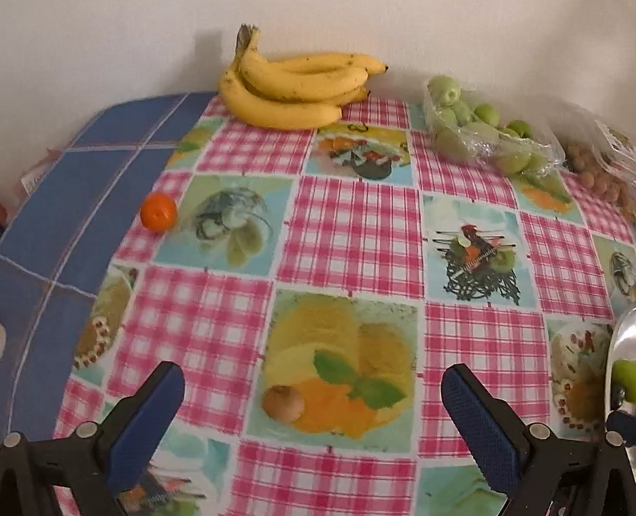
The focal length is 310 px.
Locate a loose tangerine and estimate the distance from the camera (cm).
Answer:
(159, 212), 25.7 cm

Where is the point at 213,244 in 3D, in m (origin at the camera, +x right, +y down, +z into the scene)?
(-0.094, -0.013, 0.269)

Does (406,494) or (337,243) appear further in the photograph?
(337,243)

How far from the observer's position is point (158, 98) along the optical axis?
1.475ft

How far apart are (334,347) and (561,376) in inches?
8.18

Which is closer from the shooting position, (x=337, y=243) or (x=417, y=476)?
(x=417, y=476)

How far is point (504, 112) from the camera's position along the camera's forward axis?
37.9cm

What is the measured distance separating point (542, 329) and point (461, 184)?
0.174 metres

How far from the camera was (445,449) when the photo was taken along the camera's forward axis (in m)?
0.174

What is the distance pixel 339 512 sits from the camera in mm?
152

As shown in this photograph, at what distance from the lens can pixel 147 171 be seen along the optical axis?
13.05 inches

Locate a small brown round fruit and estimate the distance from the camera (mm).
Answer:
[284,403], 176 mm

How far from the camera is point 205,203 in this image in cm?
29.5

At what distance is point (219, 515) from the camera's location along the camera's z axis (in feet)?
0.480

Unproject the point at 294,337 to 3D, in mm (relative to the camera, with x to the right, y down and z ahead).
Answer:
(-18, 58, 222)

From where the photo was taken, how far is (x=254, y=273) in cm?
25.1

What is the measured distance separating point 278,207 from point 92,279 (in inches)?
7.94

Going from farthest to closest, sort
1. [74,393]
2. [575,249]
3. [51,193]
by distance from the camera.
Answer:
[51,193], [575,249], [74,393]

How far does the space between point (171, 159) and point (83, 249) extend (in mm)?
153
